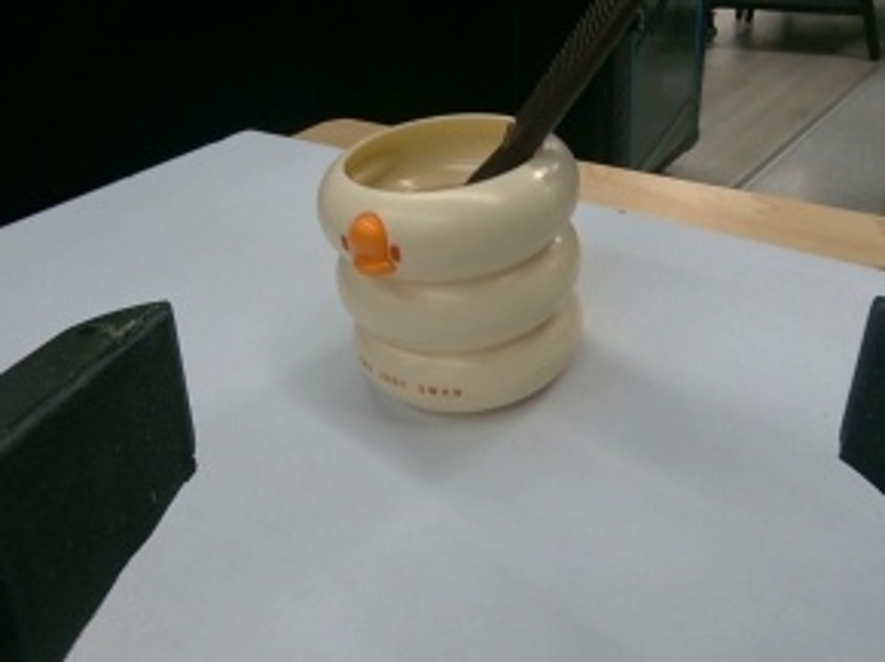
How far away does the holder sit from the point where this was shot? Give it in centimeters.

Its depth is about 23.1 centimetres.

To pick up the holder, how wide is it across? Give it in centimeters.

Close to 9.6 centimetres.

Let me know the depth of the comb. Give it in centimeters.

22.0 centimetres.

